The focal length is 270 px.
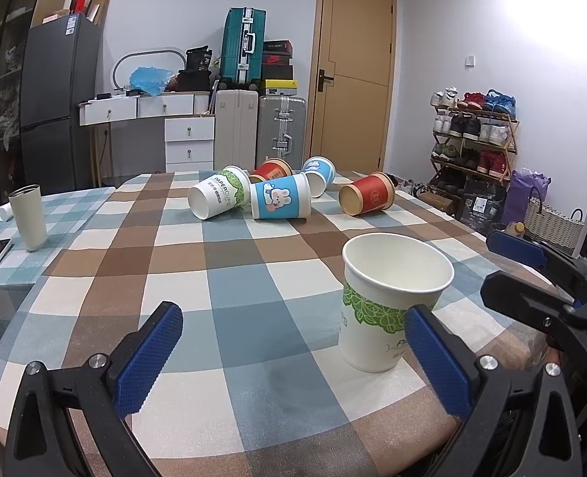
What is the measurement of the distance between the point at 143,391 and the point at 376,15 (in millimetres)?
3328

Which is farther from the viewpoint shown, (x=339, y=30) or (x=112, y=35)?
(x=339, y=30)

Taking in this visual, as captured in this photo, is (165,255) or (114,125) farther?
(114,125)

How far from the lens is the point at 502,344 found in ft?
0.607

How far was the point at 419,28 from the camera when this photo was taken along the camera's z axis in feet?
6.335

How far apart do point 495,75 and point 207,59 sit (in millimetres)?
2205

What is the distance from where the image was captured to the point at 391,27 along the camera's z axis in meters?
2.165

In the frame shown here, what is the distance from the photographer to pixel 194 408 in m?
0.134

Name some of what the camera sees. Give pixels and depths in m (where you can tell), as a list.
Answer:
- shoe rack [473,145]: 1.589 m
- white tumbler [29,223]
- checked table [230,266]: 0.287 m
- green leaf band [387,301]

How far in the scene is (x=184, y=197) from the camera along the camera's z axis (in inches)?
18.82

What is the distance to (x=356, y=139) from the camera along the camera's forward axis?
2635mm

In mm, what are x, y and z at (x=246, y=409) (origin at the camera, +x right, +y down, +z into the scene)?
(-29, 107, 141)

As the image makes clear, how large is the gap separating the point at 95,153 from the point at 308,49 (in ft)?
6.889

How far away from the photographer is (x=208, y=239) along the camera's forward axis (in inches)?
13.27

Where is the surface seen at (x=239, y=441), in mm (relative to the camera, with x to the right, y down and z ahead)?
(-31, 118, 119)

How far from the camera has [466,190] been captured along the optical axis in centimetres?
152.4

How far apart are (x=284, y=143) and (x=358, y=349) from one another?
186.7 cm

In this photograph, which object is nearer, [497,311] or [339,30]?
[497,311]
